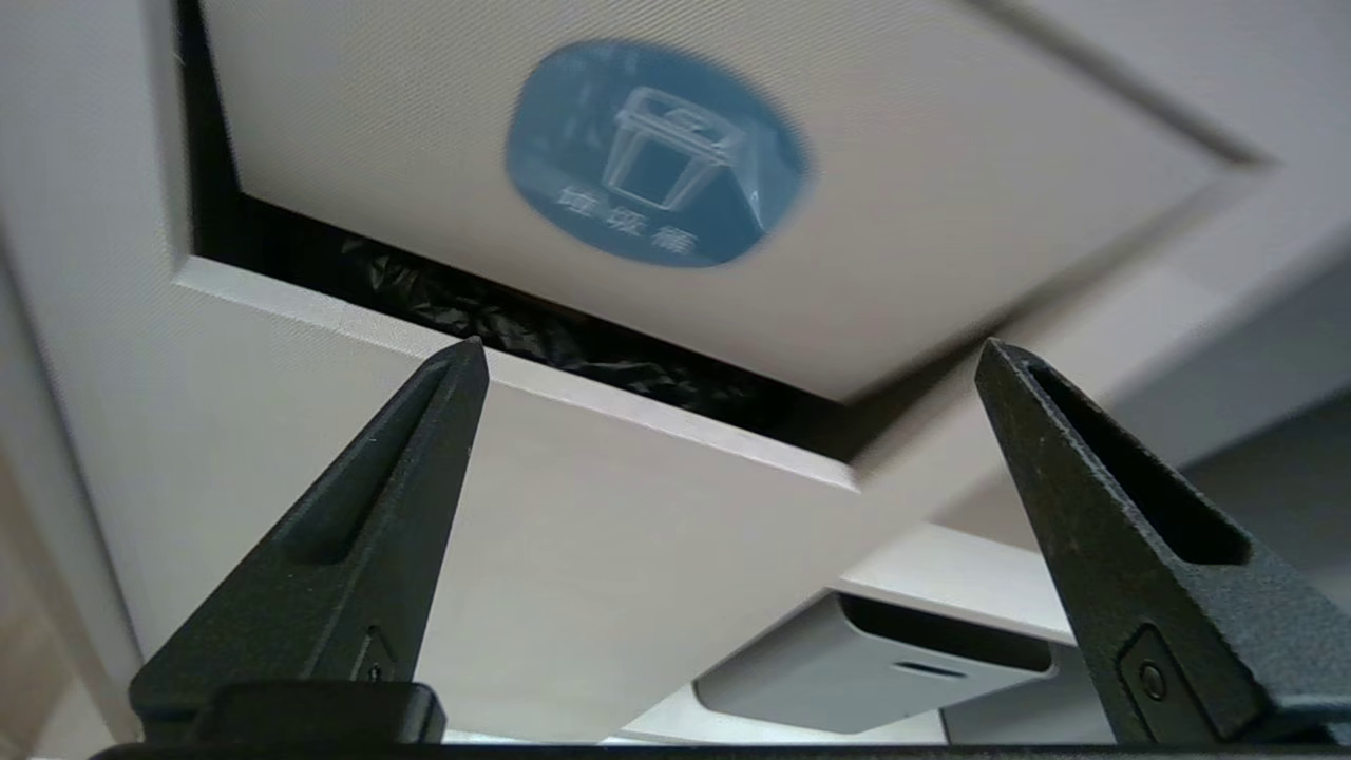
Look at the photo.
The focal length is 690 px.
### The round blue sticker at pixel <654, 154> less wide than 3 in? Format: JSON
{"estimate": false}

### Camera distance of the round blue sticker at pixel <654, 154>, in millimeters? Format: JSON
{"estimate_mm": 212}

